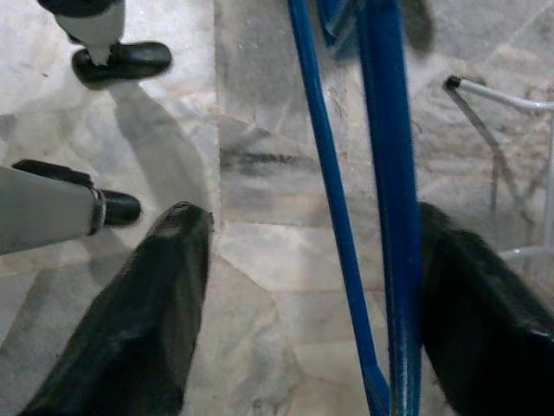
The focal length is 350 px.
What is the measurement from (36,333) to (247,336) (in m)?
0.428

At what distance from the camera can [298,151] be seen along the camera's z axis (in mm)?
810

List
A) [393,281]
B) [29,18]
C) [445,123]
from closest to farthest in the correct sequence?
[393,281] → [29,18] → [445,123]

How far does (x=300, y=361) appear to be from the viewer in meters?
0.827

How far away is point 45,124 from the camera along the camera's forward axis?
2.268ft

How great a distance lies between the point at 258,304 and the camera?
31.62 inches

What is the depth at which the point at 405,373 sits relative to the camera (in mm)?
77

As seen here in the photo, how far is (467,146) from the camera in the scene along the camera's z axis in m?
0.911

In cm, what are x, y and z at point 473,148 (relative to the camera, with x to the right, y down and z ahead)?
(52.0, -14.5, 91.5)

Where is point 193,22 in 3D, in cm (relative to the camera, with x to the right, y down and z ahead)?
(-18.0, -39.4, 75.6)

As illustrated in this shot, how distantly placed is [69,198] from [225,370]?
1.932 feet

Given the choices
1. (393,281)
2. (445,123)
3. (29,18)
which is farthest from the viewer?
(445,123)

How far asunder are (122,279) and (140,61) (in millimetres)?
748

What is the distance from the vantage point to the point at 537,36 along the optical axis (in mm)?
954

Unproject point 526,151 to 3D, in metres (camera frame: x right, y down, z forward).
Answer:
(0.684, -0.144, 0.950)

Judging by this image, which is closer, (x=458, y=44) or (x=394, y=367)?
(x=394, y=367)

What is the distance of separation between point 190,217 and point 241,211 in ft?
2.304

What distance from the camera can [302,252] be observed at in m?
0.816

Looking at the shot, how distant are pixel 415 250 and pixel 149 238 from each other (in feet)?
0.181

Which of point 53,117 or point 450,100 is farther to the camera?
point 450,100

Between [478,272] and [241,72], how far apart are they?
31.06 inches

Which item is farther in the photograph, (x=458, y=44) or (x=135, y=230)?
(x=458, y=44)

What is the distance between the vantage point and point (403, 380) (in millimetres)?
78
